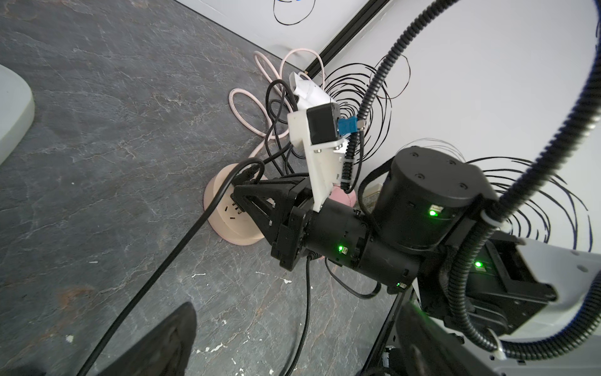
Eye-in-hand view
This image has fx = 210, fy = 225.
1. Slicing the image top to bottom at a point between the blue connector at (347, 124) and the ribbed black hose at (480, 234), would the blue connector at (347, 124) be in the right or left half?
left
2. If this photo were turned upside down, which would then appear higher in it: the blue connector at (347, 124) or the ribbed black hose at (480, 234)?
the ribbed black hose
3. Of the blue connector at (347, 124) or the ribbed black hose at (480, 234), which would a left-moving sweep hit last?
the blue connector
